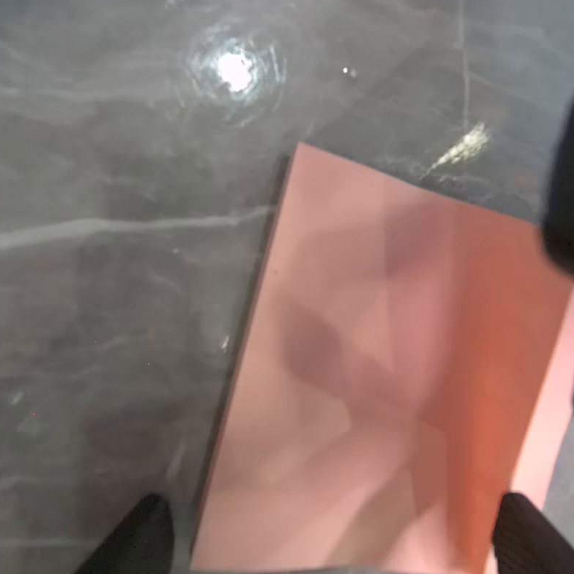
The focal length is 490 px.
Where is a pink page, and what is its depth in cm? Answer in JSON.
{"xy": [402, 392], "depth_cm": 11.0}
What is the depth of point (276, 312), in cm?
10.0
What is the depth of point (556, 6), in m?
0.118
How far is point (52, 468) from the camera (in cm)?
9.1
